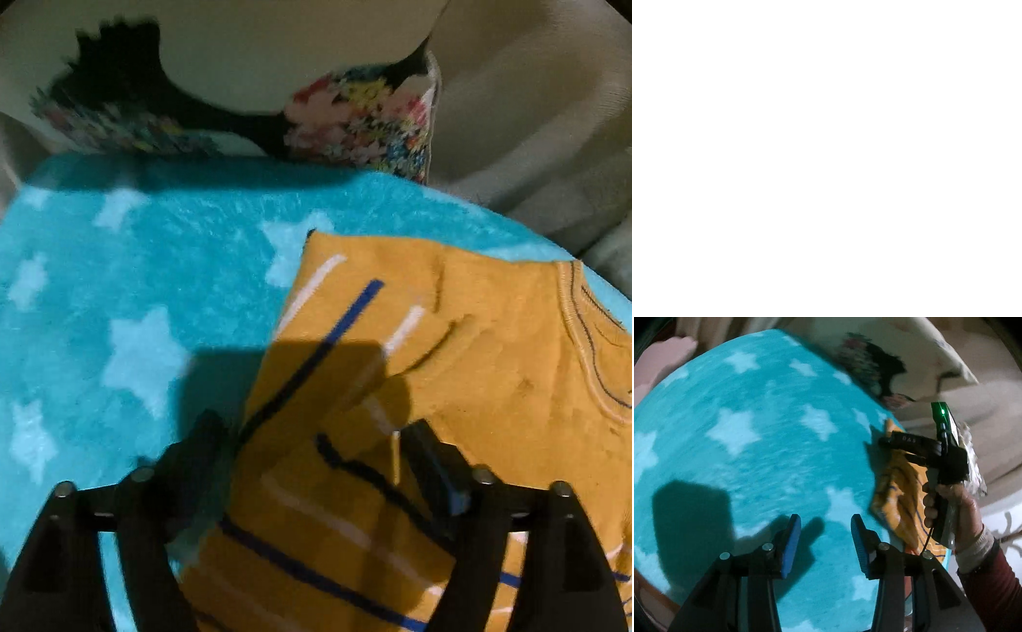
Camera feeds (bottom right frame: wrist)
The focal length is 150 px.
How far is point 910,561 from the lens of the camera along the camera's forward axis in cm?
6.4

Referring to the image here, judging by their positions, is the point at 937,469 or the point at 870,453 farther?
the point at 870,453

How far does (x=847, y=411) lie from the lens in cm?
24.0

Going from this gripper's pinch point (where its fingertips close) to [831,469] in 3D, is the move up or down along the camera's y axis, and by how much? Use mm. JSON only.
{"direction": "up", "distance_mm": 46}

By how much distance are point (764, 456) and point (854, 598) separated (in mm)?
204

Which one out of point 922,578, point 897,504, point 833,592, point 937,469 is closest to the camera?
point 922,578

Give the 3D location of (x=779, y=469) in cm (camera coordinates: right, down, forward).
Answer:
(-4.6, -1.0, 14.3)

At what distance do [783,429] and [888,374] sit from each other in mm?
268

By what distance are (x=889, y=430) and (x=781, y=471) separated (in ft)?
0.842

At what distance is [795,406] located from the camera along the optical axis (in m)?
0.176

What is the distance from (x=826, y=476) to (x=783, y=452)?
0.187ft

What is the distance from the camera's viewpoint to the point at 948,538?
0.143 meters

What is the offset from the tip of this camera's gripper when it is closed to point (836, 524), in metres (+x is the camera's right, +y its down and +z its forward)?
(0.012, 0.018, 0.034)

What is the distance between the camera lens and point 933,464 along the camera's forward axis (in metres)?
0.166

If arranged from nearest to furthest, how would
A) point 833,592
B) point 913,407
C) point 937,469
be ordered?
point 833,592 → point 937,469 → point 913,407

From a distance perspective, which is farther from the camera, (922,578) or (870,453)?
(870,453)

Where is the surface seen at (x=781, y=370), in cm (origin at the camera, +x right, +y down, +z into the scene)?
(-6.8, -16.7, 17.8)

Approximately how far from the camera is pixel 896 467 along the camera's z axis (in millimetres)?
247

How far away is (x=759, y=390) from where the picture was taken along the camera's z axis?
14.9 centimetres

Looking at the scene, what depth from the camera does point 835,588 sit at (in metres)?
0.139

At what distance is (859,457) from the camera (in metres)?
0.223

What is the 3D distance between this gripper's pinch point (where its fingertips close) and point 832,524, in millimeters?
37

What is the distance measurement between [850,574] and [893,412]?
0.431 metres

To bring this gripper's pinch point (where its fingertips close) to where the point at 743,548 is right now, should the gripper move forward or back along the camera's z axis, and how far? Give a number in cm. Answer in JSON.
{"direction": "back", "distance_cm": 2.8}

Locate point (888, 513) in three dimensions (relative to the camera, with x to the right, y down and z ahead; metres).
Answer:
(0.094, 0.051, 0.206)

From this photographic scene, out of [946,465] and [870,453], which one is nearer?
[946,465]
